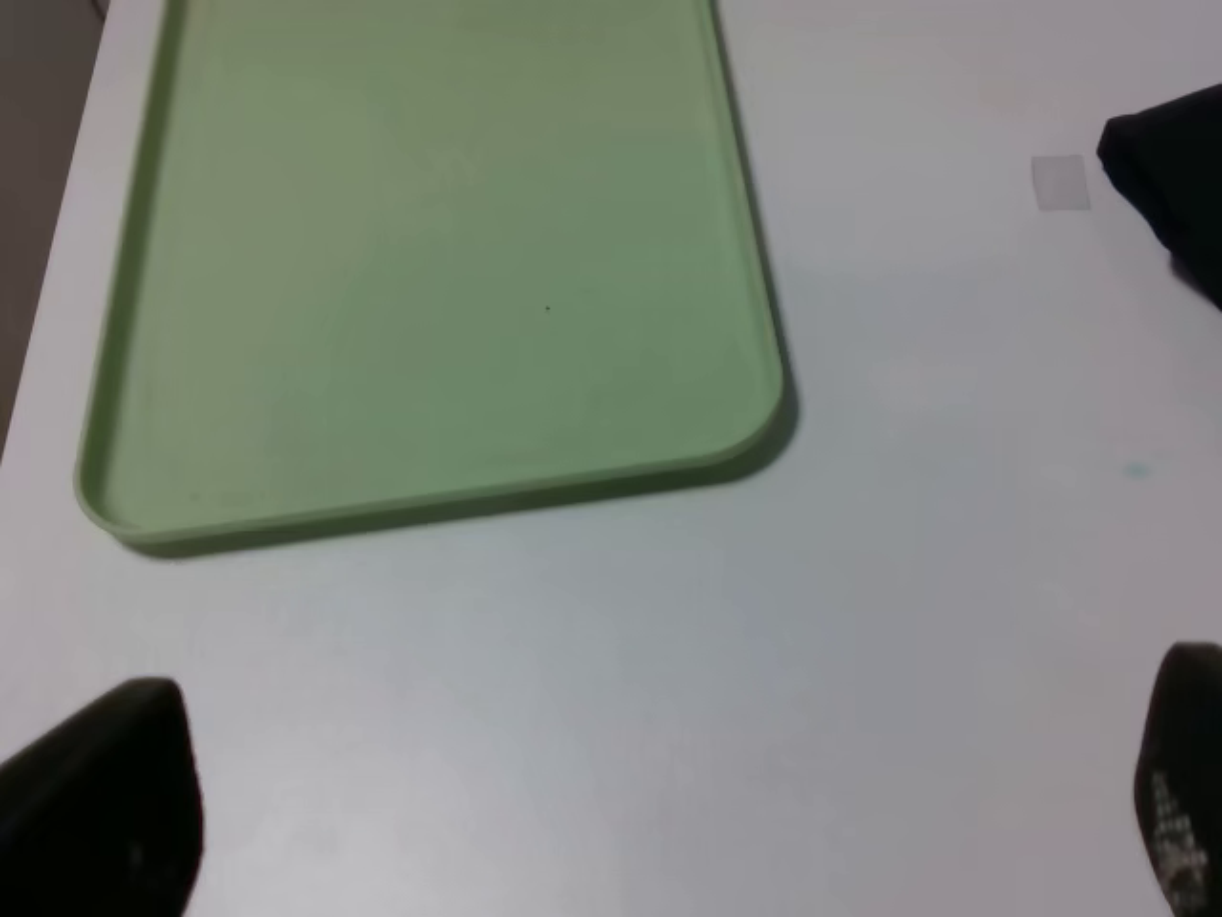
(1) will need to grip the tape scrap, how wide is it
Solution: 0.8 inches
(2) Give me the range from the camera to the tape scrap.
Solution: 18.4 inches
